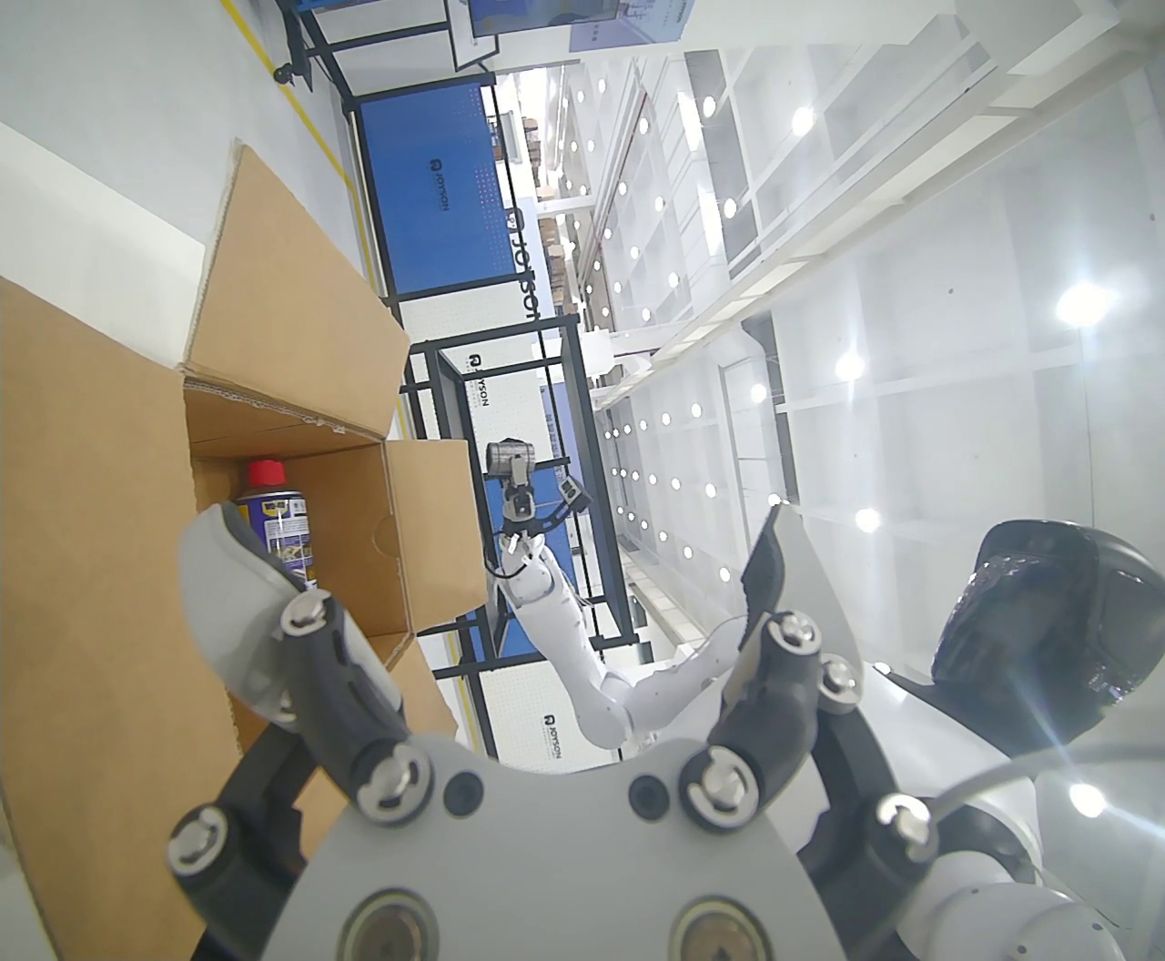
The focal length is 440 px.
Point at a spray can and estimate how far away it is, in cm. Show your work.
Pixel: (273, 509)
Edges: (248, 467), (313, 568)
Span in the image = sqrt((313 - 248)**2 + (568 - 467)**2) = 120 px
Real span ~ 12.5 cm
Distance = focal length * real span / span in the image = 440 * 12.5 / 120 = 45.8 cm
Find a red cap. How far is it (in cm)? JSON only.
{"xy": [260, 471], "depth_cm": 43.3}
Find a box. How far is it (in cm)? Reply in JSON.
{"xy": [119, 732], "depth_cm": 12.8}
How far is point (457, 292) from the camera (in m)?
3.252
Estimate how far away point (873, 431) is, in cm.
383.5
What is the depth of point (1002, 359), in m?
2.974
